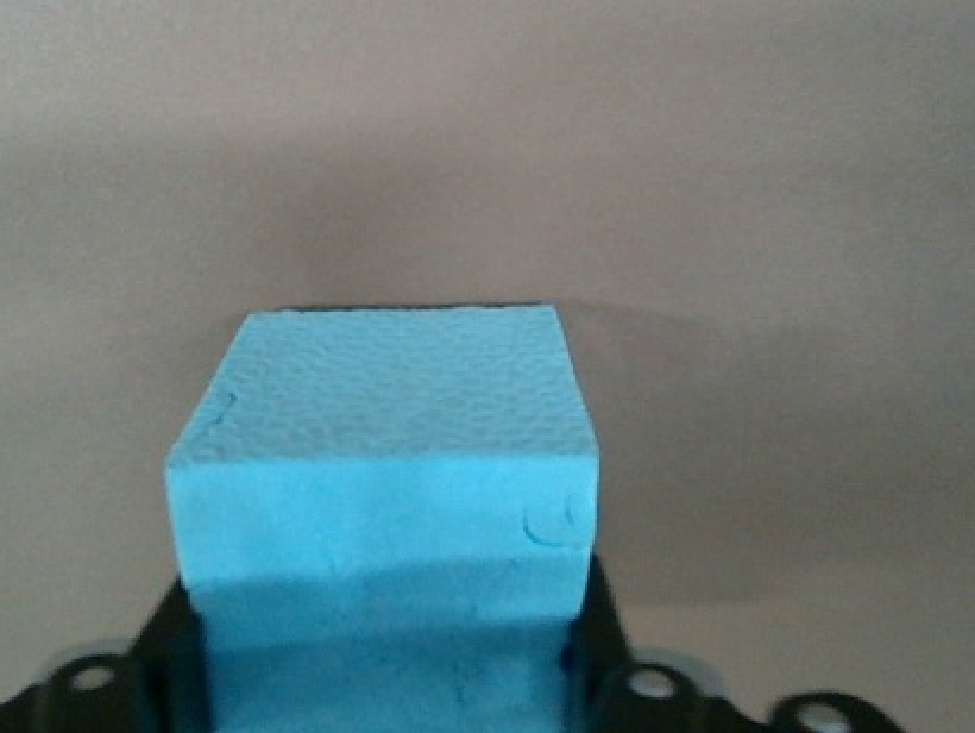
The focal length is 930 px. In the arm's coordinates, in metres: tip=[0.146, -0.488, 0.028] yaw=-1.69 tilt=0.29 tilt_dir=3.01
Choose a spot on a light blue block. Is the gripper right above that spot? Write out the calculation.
Light blue block: pixel (386, 503)
Going straight down, the gripper lands at: (396, 625)
Error right in the image ≈ 0.001 m
Error up in the image ≈ 0.041 m
Image right, in the arm's axes = (cos(yaw), sin(yaw)) = (cos(-1.69), sin(-1.69)) = (-0.119, -0.993)
Image up, in the arm's axes = (-sin(yaw), cos(yaw)) = (0.993, -0.119)
Move = error right · image right + error up · image up = 0.001 · (-0.119, -0.993) + 0.041 · (0.993, -0.119) = (0.041, -0.006) m
New position = tip + move = (0.146, -0.488) + (0.041, -0.006) = (0.187, -0.494) m
Distance to move = √(0.041² + (-0.006)²) = 0.041 m
Lined up (within 0.02 m)? 0.041 ≥ 0.02, so no
